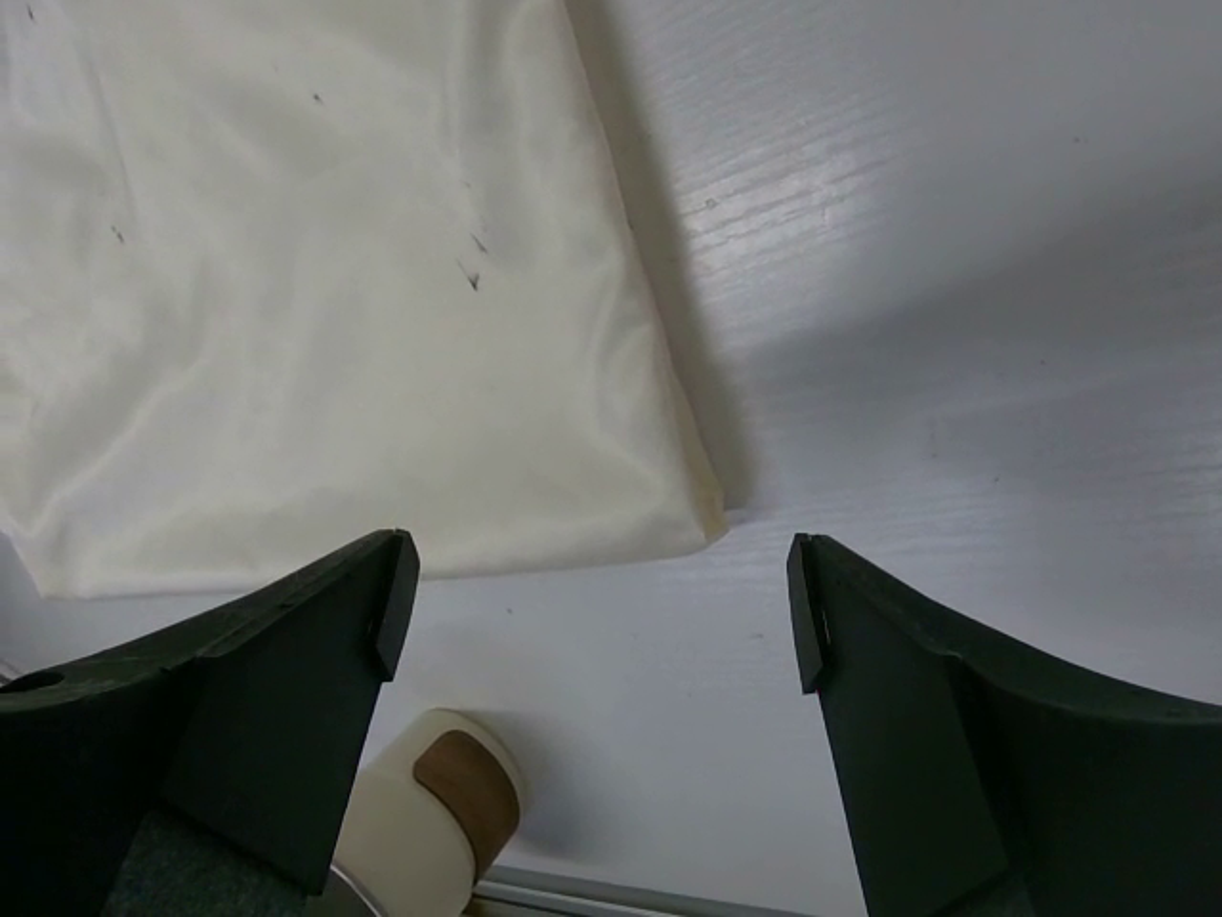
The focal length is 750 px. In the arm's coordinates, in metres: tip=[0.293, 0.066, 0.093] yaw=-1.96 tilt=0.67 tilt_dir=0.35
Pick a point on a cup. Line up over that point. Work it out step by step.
Cup: pixel (449, 803)
Where the gripper would land: (740, 427)
Gap right in the image ≈ -0.096 m
Gap up in the image ≈ -0.161 m
Image right, in the arm's axes = (cos(yaw), sin(yaw)) = (cos(-1.96), sin(-1.96)) = (-0.379, -0.925)
Image up, in the arm's axes = (-sin(yaw), cos(yaw)) = (0.925, -0.379)
Move = gap right × image right + gap up × image up = -0.096 × (-0.379, -0.925) + (-0.161) × (0.925, -0.379) = (-0.113, 0.150) m
Target = tip + move = (0.293, 0.066) + (-0.113, 0.150) = (0.180, 0.216) m
Length of the move = √((-0.113)² + 0.150²) = 0.188 m
Lined up before moving (within 0.02 m)? 0.188 ≥ 0.02, so no
